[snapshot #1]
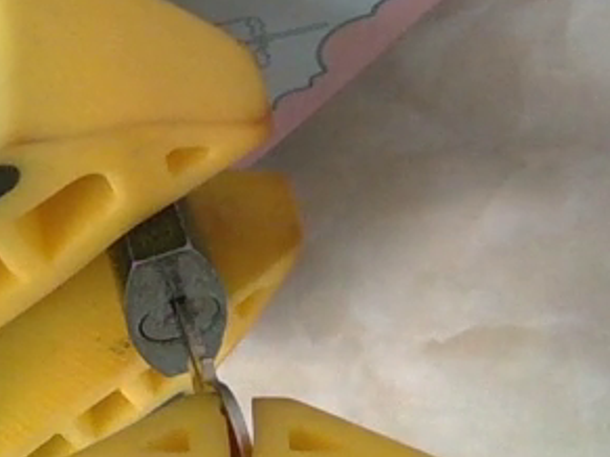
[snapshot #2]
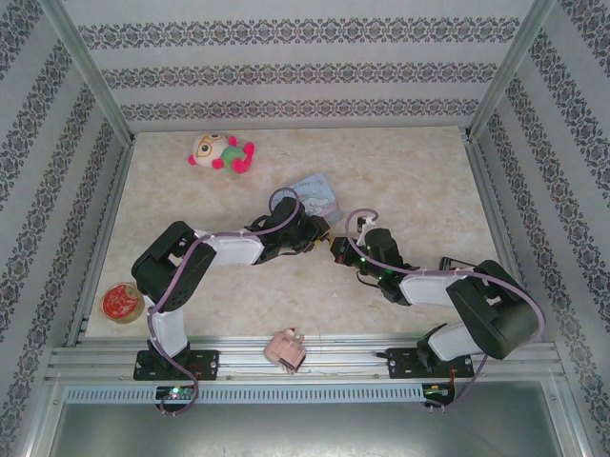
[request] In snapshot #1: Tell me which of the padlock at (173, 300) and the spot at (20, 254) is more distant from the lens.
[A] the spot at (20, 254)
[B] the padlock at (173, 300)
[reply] B
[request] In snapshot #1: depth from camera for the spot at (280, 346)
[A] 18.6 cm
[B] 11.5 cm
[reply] A
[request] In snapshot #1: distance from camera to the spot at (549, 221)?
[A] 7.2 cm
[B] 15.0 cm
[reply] B
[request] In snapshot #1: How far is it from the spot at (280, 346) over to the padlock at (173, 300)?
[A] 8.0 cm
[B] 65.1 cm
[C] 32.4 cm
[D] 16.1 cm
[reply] A
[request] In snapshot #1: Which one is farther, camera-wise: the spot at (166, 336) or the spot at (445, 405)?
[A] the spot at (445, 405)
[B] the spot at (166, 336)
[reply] A
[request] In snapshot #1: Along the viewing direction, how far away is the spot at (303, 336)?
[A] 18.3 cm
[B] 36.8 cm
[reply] A
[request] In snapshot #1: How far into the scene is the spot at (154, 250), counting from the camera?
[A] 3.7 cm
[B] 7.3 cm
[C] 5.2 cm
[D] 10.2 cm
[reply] D
